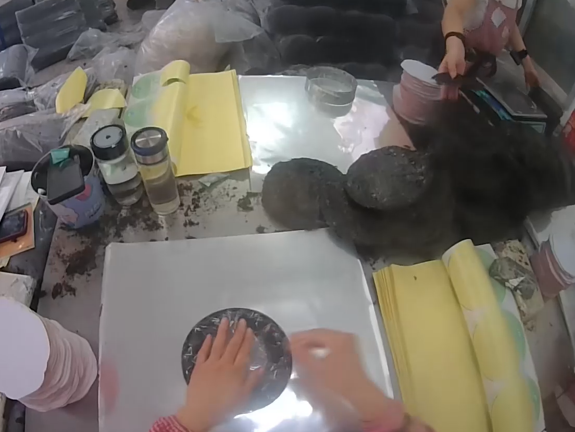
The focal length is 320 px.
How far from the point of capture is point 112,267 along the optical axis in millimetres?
546

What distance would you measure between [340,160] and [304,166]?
0.13m

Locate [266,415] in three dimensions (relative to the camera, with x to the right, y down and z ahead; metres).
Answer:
(-0.039, 0.597, 0.825)

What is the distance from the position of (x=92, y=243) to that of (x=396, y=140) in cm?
88.9

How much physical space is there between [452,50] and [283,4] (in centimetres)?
115.4

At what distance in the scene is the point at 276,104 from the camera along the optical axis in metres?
0.92

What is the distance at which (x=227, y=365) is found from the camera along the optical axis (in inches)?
16.73

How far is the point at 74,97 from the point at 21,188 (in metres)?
0.31

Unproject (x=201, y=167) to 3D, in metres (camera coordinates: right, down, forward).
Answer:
(-0.203, -0.117, 0.736)

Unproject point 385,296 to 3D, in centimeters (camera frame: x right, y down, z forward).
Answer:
(19.6, 15.6, 59.6)

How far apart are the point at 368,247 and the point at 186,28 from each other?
1.65 metres

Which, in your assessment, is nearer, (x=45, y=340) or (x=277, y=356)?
(x=45, y=340)

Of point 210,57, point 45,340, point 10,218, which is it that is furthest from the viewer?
point 210,57

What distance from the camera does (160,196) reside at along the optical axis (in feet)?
2.00

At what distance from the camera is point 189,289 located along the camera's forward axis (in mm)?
564

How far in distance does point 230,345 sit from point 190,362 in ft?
0.23

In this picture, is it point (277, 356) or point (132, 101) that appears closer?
point (277, 356)

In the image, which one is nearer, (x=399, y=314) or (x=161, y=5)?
(x=399, y=314)

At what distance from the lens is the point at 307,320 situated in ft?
1.90

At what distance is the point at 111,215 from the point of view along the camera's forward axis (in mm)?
630

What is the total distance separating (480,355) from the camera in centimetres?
50.4

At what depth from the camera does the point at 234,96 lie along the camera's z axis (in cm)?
90.9

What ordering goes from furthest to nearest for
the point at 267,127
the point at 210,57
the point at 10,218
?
the point at 210,57, the point at 267,127, the point at 10,218
